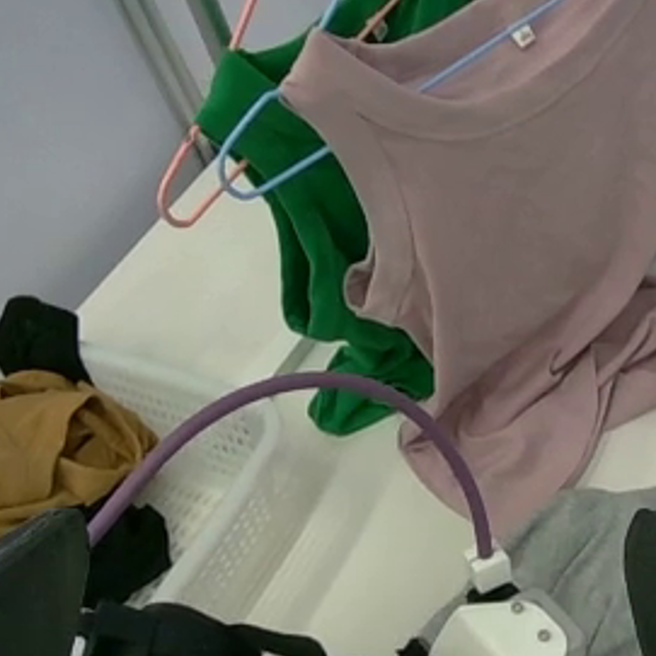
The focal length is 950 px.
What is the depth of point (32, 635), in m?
0.124
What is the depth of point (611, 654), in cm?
56.8
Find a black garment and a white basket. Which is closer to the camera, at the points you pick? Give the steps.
Black garment: pixel (35, 332), depth ~ 81.4 cm
White basket: pixel (206, 579), depth ~ 65.6 cm
Compare the depths: 65.6 < 81.4
Closer: white basket
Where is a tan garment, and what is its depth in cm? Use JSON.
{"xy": [47, 441], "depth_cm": 71.8}
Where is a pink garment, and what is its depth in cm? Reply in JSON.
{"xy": [519, 187], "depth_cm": 59.6}
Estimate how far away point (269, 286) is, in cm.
94.3
